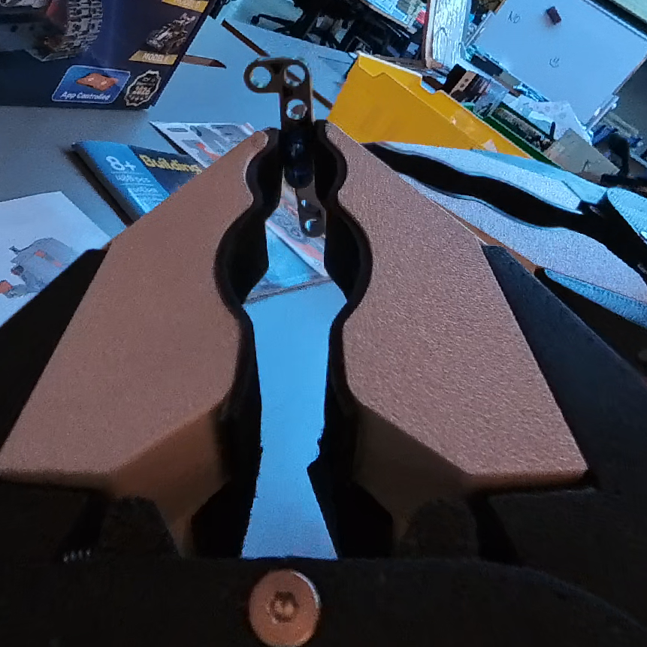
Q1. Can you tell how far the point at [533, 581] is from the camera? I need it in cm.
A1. 5.9 centimetres

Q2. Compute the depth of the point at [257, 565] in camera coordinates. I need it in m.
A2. 0.059 metres

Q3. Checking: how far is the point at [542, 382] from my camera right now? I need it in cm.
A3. 7.8 centimetres

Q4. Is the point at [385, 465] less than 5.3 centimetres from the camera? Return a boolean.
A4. False

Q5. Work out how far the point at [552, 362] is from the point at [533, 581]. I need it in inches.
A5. 1.2 inches

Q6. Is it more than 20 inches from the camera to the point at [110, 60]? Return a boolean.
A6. False

